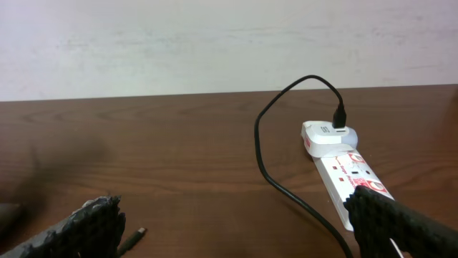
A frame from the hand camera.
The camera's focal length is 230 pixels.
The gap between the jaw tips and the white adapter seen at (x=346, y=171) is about 25.2cm.
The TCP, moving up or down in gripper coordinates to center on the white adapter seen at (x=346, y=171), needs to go 10.2cm down.
